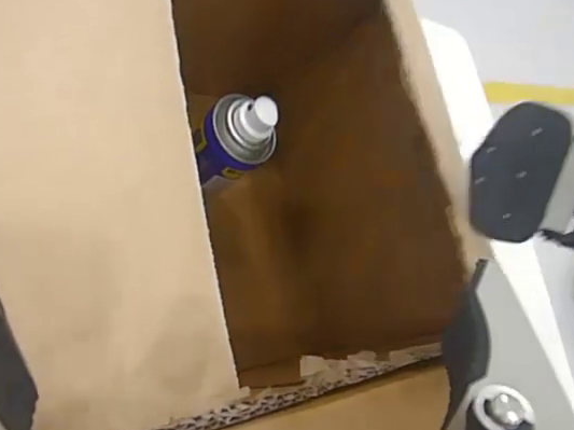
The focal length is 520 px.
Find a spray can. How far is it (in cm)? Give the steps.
Pixel: (241, 134)
Edges: (234, 176), (240, 93)
Apparent size = sqrt((240 - 234)^2 + (176 - 93)^2) = 83 px
Actual size: about 6.0 cm
Distance from the camera = focal length * actual size / apparent size = 520 * 6.0 / 83 = 37.6 cm
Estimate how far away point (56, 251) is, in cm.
17.1
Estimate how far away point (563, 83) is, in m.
2.55
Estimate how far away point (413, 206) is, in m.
0.34
